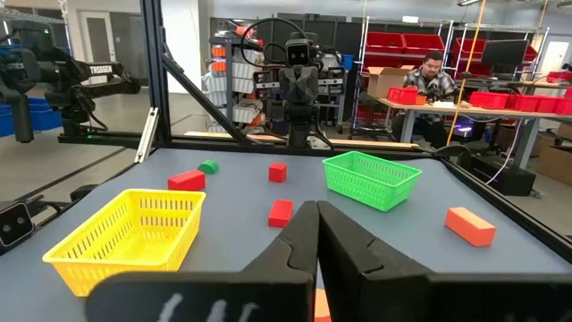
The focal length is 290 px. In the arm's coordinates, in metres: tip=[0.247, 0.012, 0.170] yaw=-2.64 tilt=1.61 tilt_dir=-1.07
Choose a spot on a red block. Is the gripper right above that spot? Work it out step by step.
Red block: pixel (189, 182)
Going straight down, the gripper lands: below the picture
Offset right in the picture ≈ -0.177 m
Offset up in the picture ≈ 0.367 m
Picture right, in the arm's axes = (cos(yaw), sin(yaw)) = (cos(-2.64), sin(-2.64)) = (-0.877, -0.481)
Picture up, in the arm's axes = (-sin(yaw), cos(yaw)) = (0.481, -0.877)
Move = offset right × picture right + offset up × picture up = -0.177 × (-0.877, -0.481) + 0.367 × (0.481, -0.877) = (0.332, -0.237) m
Target = tip + move = (0.247, 0.012) + (0.332, -0.237) = (0.579, -0.225) m
Distance to move = √(0.332² + (-0.237)²) = 0.408 m
Lined up (within 0.02 m)? 0.408 ≥ 0.02, so no
